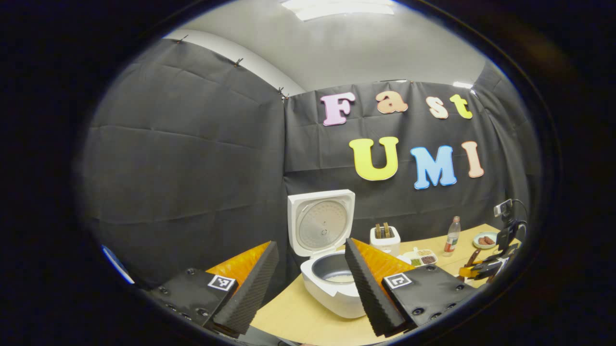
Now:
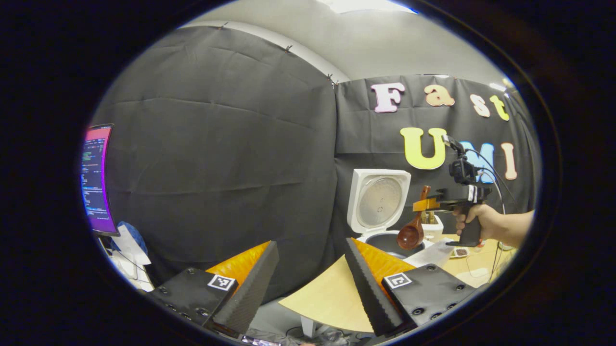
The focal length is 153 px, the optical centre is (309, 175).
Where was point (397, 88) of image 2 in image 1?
[347, 98]
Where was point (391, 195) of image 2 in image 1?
[335, 216]
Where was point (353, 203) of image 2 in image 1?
[291, 230]
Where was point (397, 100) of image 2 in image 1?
[347, 111]
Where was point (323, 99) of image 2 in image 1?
[271, 115]
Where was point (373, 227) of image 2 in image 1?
[320, 249]
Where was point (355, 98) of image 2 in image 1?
[304, 112]
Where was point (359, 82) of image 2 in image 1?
[309, 94]
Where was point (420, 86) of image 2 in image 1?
[372, 94]
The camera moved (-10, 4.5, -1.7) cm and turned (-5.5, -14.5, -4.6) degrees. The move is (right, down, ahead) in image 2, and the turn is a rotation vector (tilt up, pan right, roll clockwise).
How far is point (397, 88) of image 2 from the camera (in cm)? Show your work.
Same point in image 1: (347, 98)
Lens distortion: too large to triangulate
Estimated depth ~ 92.6 cm
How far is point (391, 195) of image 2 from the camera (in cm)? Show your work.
Same point in image 1: (335, 216)
Lens distortion: too large to triangulate
Estimated depth ~ 52.0 cm
